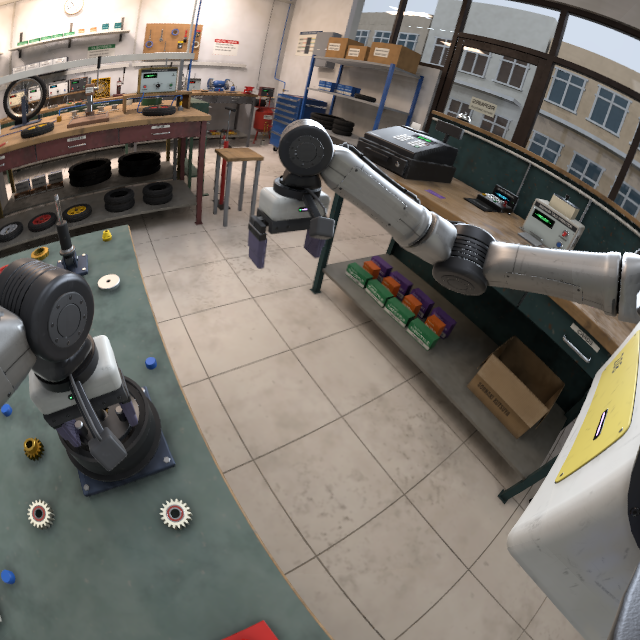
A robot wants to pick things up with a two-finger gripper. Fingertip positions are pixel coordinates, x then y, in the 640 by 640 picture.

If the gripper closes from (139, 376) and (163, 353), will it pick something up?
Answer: Yes

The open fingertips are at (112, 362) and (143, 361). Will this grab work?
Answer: No

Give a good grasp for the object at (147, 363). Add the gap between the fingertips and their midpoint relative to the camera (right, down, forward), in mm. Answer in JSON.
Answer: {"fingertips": [[139, 368], [162, 361]], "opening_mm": 42, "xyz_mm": [-278, 74, 478]}

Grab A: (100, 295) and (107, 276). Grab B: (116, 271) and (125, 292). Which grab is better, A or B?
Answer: A

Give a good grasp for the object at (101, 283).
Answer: [[94, 290], [124, 281]]

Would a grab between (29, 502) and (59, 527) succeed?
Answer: Yes

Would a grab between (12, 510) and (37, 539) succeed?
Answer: No

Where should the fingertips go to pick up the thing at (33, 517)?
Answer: [[36, 535], [50, 496]]

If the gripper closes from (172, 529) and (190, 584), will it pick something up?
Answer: No

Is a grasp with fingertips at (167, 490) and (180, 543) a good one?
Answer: Yes

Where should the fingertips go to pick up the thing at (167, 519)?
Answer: [[158, 529], [194, 501]]

